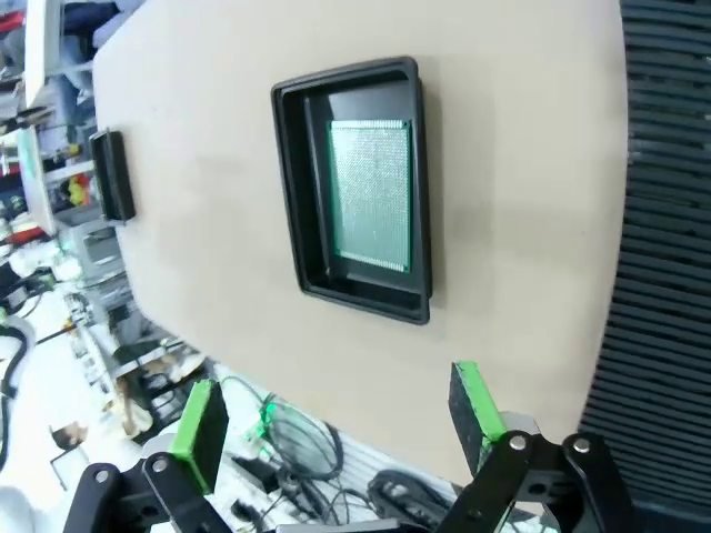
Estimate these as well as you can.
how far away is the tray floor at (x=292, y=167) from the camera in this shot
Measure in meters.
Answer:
That's 0.328 m.
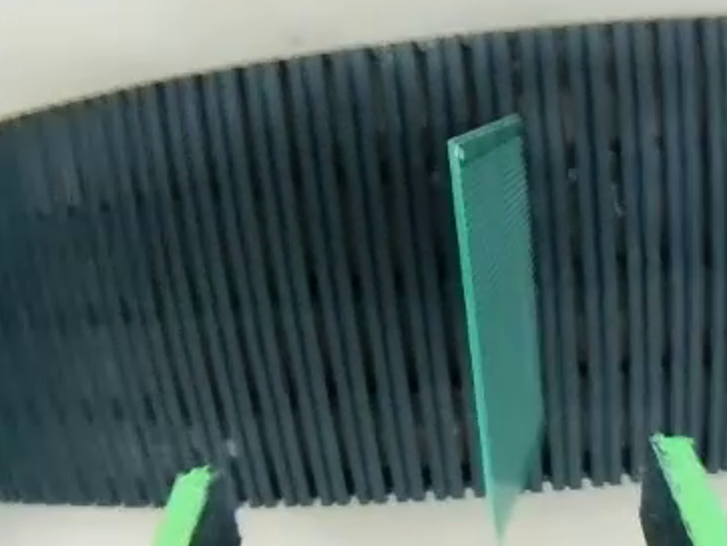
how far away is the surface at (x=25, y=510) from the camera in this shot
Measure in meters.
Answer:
That's 0.347 m.
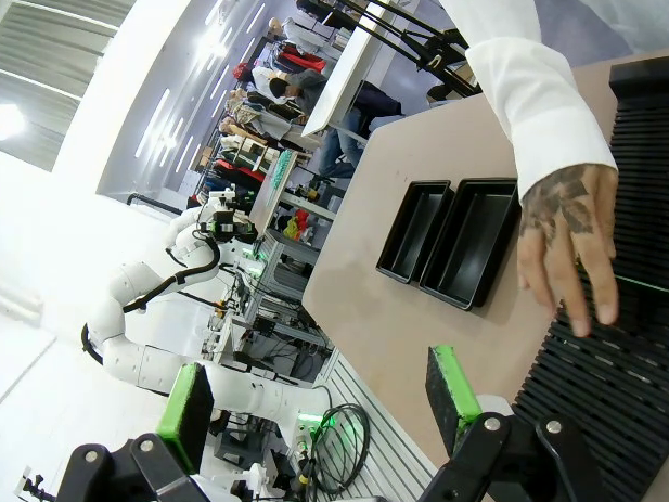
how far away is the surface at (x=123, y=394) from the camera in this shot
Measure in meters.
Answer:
That's 3.405 m.
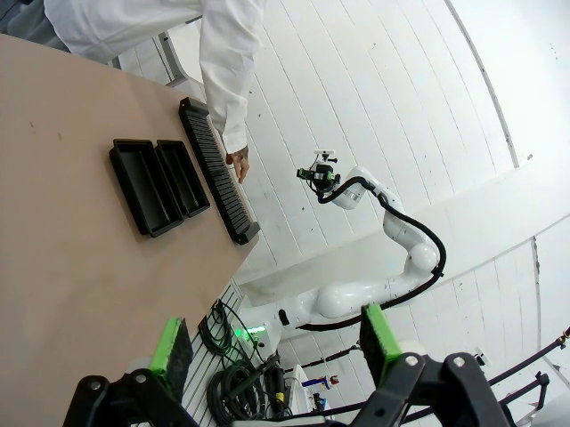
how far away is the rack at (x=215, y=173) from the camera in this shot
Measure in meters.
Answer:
That's 0.973 m.
